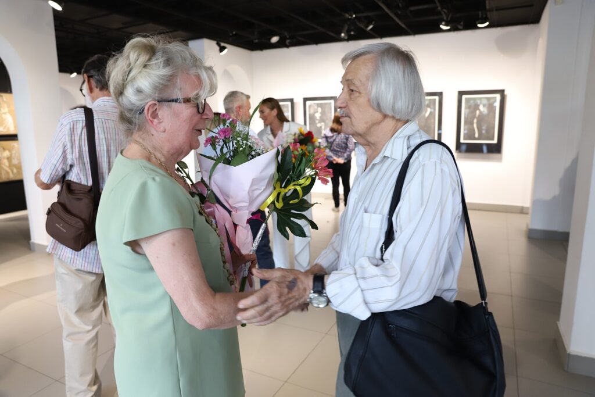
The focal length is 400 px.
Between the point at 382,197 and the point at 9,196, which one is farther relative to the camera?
the point at 9,196

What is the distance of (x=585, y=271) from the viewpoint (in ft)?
8.21

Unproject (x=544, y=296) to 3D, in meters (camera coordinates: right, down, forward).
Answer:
(2.34, 0.92, 3.79)

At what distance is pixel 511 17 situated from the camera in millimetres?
6691

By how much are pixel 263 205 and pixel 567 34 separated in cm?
572

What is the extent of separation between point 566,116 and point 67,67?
1221 centimetres

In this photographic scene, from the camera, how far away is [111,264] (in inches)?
43.0

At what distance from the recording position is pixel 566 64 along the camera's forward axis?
5309 mm

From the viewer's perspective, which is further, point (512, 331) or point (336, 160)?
point (336, 160)

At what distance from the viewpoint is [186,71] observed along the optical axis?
1.15 meters

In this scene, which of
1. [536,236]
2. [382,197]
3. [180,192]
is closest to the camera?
[180,192]

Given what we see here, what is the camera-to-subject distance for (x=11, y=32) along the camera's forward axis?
470 centimetres

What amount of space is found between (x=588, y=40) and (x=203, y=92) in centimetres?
587

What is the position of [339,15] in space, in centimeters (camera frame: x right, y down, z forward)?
(71, -313, 685)

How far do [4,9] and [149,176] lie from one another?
5.14 metres

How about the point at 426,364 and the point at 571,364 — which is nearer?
the point at 426,364

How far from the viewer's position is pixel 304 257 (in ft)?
14.0

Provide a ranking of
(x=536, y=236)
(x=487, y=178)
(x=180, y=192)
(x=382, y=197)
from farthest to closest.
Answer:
(x=487, y=178)
(x=536, y=236)
(x=382, y=197)
(x=180, y=192)

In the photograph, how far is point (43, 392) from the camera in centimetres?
254

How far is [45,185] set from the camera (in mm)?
2275

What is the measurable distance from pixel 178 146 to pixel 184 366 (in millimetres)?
635

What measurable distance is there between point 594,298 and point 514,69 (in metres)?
5.73

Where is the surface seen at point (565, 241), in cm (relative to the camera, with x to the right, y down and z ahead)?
(373, 60, 558)
